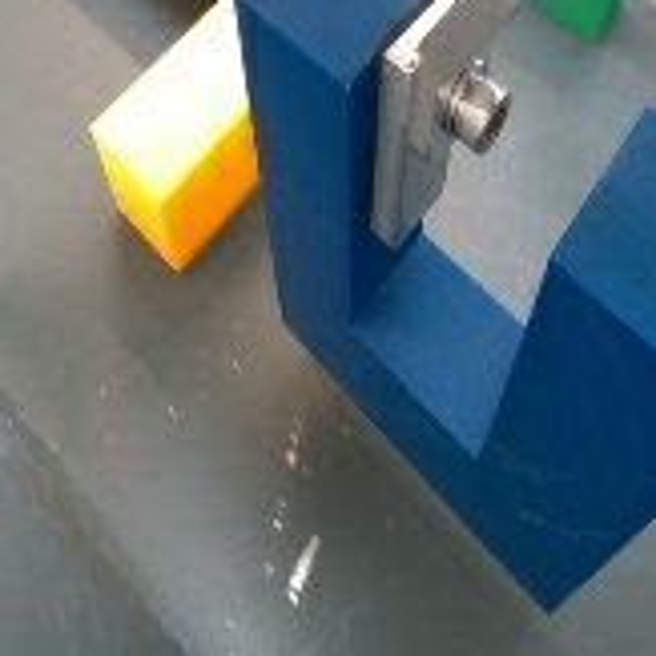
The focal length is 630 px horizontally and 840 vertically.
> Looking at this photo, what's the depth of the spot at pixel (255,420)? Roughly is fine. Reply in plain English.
The spot at pixel (255,420) lies at roughly 22 centimetres from the camera.
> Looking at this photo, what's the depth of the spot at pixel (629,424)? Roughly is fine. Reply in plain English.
The spot at pixel (629,424) lies at roughly 10 centimetres from the camera.
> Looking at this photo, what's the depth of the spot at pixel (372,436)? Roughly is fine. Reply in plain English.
The spot at pixel (372,436) lies at roughly 22 centimetres from the camera.
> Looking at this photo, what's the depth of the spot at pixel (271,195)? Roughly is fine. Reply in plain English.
The spot at pixel (271,195) lies at roughly 16 centimetres from the camera.
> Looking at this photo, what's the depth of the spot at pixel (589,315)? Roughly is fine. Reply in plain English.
The spot at pixel (589,315) lies at roughly 10 centimetres from the camera.
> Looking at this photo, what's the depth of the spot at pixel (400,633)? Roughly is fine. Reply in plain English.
The spot at pixel (400,633) lies at roughly 20 centimetres from the camera.
